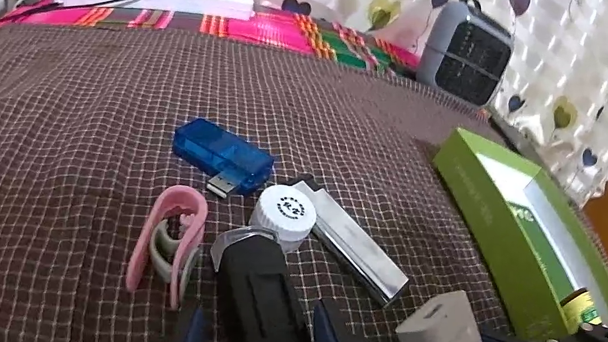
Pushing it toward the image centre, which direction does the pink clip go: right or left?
Right.
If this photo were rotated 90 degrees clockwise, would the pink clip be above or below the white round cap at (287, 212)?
Above.
